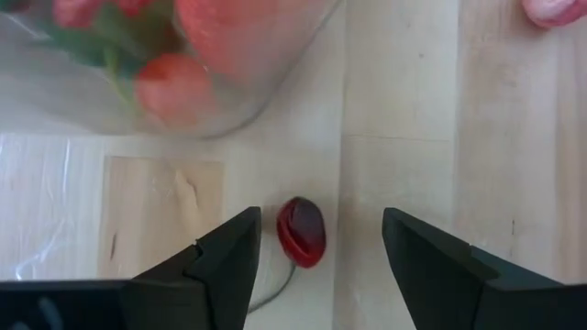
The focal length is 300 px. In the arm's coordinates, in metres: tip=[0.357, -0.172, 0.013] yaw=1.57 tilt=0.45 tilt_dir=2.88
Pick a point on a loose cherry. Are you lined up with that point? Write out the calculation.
Loose cherry: at (302, 232)
Spot straight below the gripper: (323, 219)
Gap right in the image ≈ -0.010 m
Gap up in the image ≈ -0.003 m
Image right, in the arm's axes = (cos(yaw), sin(yaw)) = (cos(1.57), sin(1.57)) = (0.001, 1.000)
Image up, in the arm's axes = (-sin(yaw), cos(yaw)) = (-1.000, 0.001)
Move = gap right × image right + gap up × image up = -0.010 × (0.001, 1.000) + (-0.003) × (-1.000, 0.001) = (0.003, -0.010) m
New position = tip + move = (0.357, -0.172) + (0.003, -0.010) = (0.360, -0.182) m
Length of the move = √(0.003² + (-0.010)²) = 0.010 m
Lined up (within 0.02 m)? 0.010 < 0.02, so yes
